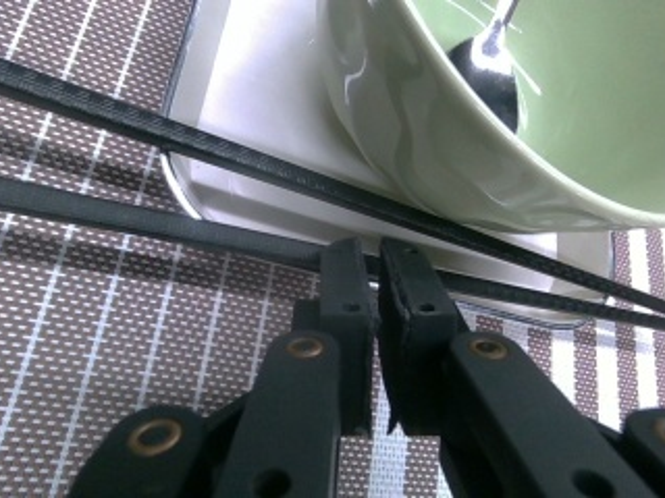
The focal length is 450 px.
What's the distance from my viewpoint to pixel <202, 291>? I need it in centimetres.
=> 11.7 centimetres.
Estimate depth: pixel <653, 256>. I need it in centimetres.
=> 19.8 centimetres.
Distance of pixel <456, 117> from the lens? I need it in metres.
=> 0.080 metres.
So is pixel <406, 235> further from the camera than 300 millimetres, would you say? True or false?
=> False.
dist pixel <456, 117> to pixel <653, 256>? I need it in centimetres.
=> 16.9 centimetres.
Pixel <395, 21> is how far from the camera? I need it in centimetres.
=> 7.7 centimetres.
